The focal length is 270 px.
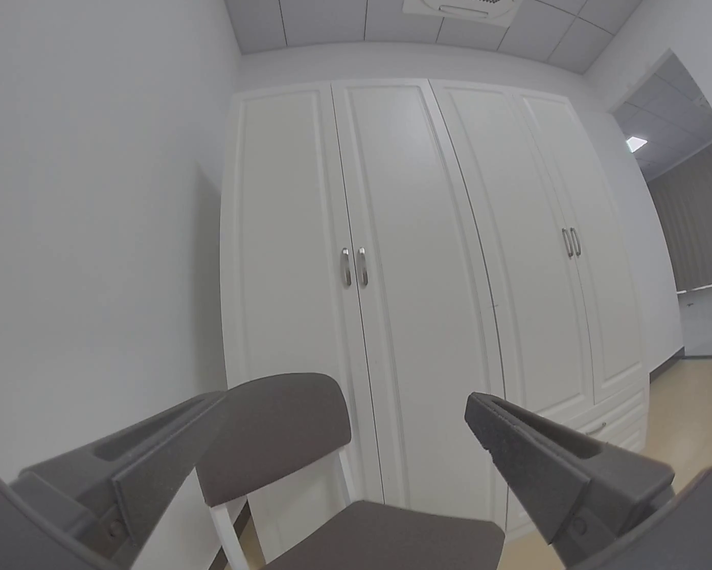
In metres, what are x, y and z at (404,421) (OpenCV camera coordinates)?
(0.134, 0.380, 0.693)

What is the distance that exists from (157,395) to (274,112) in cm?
100.9

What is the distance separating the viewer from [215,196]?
3.922 ft

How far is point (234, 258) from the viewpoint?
731 mm

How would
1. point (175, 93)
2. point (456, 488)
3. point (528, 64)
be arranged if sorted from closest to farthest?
point (456, 488)
point (175, 93)
point (528, 64)

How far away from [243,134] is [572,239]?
1245 mm

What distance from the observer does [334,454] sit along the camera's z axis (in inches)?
24.36

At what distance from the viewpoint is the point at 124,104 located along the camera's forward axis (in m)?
0.499

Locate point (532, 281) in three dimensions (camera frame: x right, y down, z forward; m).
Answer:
(0.574, -0.003, 0.773)

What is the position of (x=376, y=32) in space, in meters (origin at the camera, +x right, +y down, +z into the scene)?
(0.179, -1.926, 1.519)

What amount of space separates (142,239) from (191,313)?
0.350 m

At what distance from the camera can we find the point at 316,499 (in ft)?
2.108

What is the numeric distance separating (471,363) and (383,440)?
0.331m

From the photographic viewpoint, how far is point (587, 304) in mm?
775

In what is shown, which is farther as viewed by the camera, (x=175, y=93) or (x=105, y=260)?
(x=175, y=93)

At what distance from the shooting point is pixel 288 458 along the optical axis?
0.467m

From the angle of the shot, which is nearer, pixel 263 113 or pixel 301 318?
pixel 301 318

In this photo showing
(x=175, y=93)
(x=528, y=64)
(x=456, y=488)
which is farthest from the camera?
(x=528, y=64)

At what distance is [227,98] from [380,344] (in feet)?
5.500

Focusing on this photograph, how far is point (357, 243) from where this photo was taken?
29.79 inches

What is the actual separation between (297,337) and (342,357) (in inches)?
5.31

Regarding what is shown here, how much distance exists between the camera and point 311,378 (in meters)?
0.601
